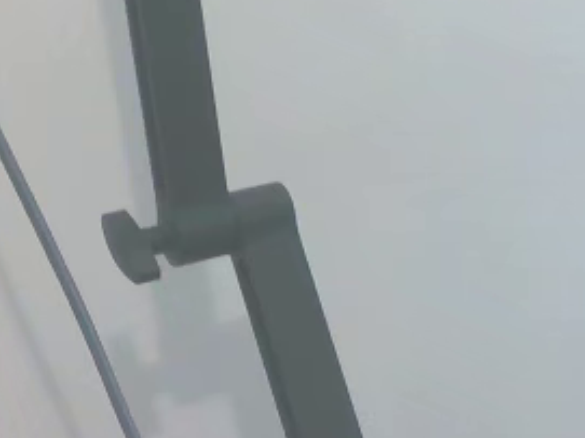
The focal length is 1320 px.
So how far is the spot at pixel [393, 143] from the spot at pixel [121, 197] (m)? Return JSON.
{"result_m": 0.137}
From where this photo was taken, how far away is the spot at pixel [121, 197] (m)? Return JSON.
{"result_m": 0.591}
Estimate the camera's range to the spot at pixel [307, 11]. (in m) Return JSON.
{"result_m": 0.626}
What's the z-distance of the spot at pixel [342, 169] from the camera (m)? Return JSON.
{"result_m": 0.631}
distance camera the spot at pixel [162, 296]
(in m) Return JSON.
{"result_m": 0.598}
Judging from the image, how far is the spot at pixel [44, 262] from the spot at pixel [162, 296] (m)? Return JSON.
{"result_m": 0.057}
